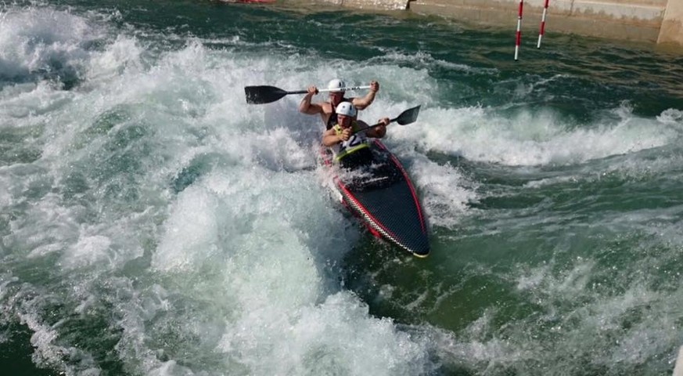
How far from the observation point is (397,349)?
4.44m

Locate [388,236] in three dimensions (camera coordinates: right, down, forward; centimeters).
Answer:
(48, 49, 577)

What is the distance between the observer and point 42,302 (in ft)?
16.4

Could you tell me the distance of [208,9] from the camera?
14.9 meters

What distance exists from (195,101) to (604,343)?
6810 mm

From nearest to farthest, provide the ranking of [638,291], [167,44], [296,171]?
[638,291]
[296,171]
[167,44]

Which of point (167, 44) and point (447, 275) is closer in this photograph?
point (447, 275)

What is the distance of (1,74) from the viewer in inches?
413

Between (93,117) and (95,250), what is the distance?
3.47 m

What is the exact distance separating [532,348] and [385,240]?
6.17 ft

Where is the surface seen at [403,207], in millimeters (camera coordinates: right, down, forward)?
(664, 206, 6062)

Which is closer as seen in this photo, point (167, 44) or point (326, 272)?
point (326, 272)

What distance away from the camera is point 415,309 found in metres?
5.01

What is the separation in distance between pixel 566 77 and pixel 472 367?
293 inches

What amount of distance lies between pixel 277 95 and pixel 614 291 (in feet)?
15.6

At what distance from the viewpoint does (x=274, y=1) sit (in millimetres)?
15633

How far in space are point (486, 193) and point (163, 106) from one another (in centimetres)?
510

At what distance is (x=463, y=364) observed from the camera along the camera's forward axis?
14.4 feet

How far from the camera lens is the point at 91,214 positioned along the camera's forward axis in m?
6.32

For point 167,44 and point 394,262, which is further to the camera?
point 167,44

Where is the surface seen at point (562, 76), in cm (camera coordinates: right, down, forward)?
(402, -203, 1026)

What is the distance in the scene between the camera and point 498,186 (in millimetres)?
6844

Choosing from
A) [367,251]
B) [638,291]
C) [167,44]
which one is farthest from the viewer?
[167,44]
